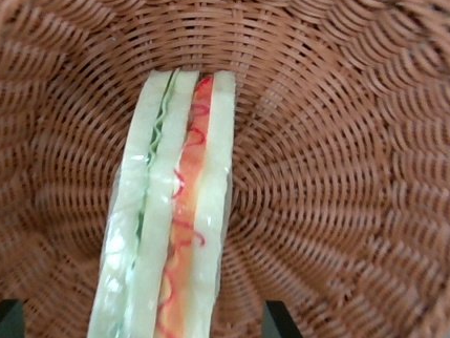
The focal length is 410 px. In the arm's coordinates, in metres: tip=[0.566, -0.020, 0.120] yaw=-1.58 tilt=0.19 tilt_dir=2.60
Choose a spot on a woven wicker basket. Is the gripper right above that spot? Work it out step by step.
Woven wicker basket: at (341, 128)
Going straight down, the gripper lands at: (145, 306)
Offset right in the picture: about 0.100 m
Offset up in the picture: about 0.052 m
Picture right, in the arm's axes = (cos(yaw), sin(yaw)) = (cos(-1.58), sin(-1.58)) = (-0.009, -1.000)
Picture up, in the arm's axes = (-sin(yaw), cos(yaw)) = (1.000, -0.009)
Move = offset right * picture right + offset up * picture up = 0.100 * (-0.009, -1.000) + 0.052 * (1.000, -0.009) = (0.051, -0.100) m
Goal = tip + move = (0.566, -0.020) + (0.051, -0.100) = (0.617, -0.120) m
Length of the move = sqrt(0.051^2 + (-0.100)^2) = 0.112 m
Lined up (within 0.02 m)? 0.112 >= 0.02, so no
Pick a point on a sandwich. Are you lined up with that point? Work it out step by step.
Sandwich: at (168, 245)
Going straight down, the gripper lands at: (145, 306)
Offset right in the picture: about 0.009 m
Offset up in the picture: about 0.021 m
Picture right, in the arm's axes = (cos(yaw), sin(yaw)) = (cos(-1.58), sin(-1.58)) = (-0.009, -1.000)
Picture up, in the arm's axes = (-sin(yaw), cos(yaw)) = (1.000, -0.009)
Move = offset right * picture right + offset up * picture up = 0.009 * (-0.009, -1.000) + 0.021 * (1.000, -0.009) = (0.021, -0.009) m
Goal = tip + move = (0.566, -0.020) + (0.021, -0.009) = (0.587, -0.029) m
Length of the move = sqrt(0.021^2 + (-0.009)^2) = 0.023 m
Lined up (within 0.02 m)? 0.023 >= 0.02, so no
